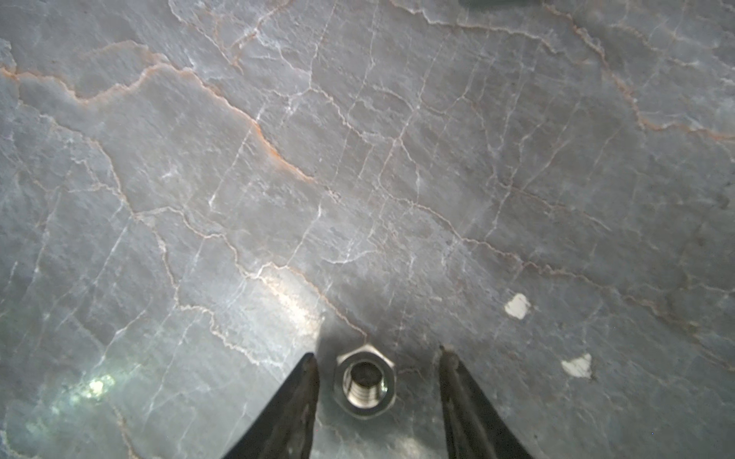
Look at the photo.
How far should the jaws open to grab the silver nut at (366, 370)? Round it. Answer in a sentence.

The silver nut at (366, 370) is roughly 2 centimeters across.

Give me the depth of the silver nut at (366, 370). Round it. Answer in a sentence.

The camera is separated from the silver nut at (366, 370) by 10 centimeters.

